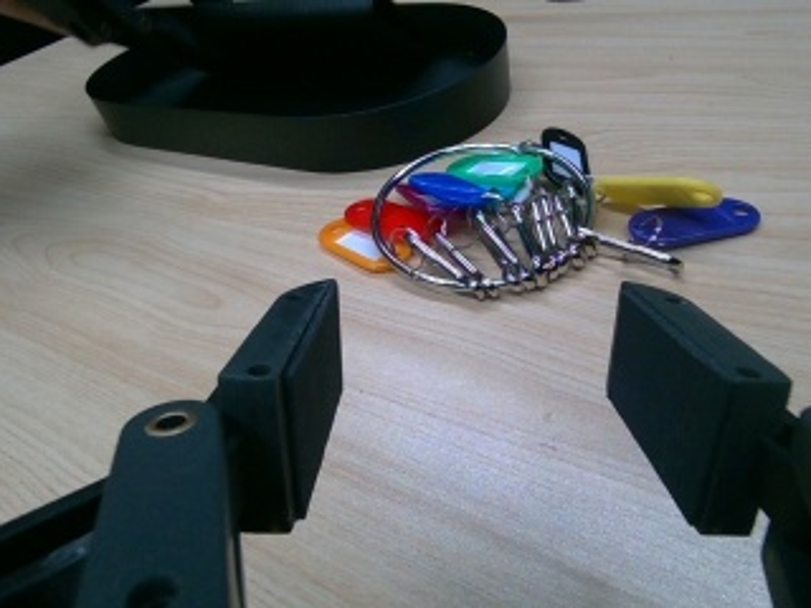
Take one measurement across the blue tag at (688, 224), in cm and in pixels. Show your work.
Actual size ≈ 4.6 cm
Edges: (632, 233), (757, 214)
Size in the image = √((757 - 632)² + (233 - 214)²) = 126 px
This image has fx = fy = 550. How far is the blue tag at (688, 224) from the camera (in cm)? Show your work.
Distance = focal length · actual size / size in the image = 550 · 4.6 / 126 = 20.1 cm
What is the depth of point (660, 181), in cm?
19.4
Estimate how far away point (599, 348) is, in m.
0.170
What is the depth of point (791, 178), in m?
0.217
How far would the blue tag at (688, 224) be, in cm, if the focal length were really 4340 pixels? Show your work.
Distance = focal length · actual size / size in the image = 4340 · 4.6 / 126 = 158.4 cm
